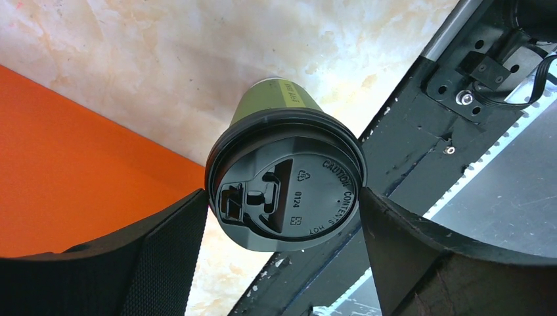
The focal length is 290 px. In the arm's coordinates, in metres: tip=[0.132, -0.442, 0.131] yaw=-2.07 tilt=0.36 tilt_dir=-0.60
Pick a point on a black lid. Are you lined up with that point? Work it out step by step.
Black lid: at (285, 176)
Spot straight below the gripper: (283, 195)
Error right in the picture ≈ 0.001 m
Error up in the picture ≈ 0.017 m
Picture right, in the arm's axes = (cos(yaw), sin(yaw)) = (cos(-2.07), sin(-2.07)) = (-0.479, -0.878)
Picture up, in the arm's axes = (-sin(yaw), cos(yaw)) = (0.878, -0.479)
Move = error right × picture right + error up × picture up = 0.001 × (-0.479, -0.878) + 0.017 × (0.878, -0.479) = (0.014, -0.009) m
Goal = tip + move = (0.132, -0.442) + (0.014, -0.009) = (0.146, -0.451) m
Distance to move = √(0.014² + (-0.009)²) = 0.017 m
Lined up (within 0.02 m)? 0.017 < 0.02, so yes
